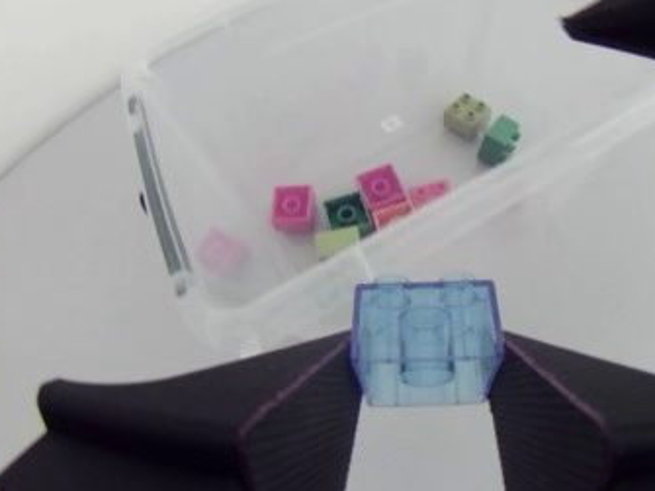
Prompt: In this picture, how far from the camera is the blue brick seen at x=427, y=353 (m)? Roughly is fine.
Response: 0.09

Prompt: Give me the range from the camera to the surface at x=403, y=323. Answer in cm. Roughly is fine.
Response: 10

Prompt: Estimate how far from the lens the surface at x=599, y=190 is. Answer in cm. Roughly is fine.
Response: 33

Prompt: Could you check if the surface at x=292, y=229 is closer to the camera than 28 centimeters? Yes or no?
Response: no

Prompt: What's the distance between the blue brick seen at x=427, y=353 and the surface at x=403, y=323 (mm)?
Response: 9

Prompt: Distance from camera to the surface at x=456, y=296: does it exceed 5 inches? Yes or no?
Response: no

